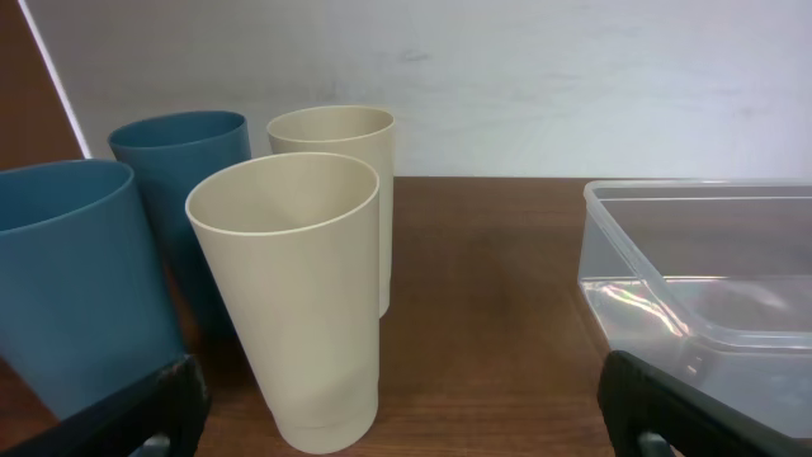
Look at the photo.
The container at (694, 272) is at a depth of 393 millimetres.
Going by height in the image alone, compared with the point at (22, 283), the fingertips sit lower.
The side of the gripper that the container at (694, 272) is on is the right.
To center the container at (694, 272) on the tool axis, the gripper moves 276 millimetres to the right and 138 millimetres down.
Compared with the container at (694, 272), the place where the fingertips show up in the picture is lower.
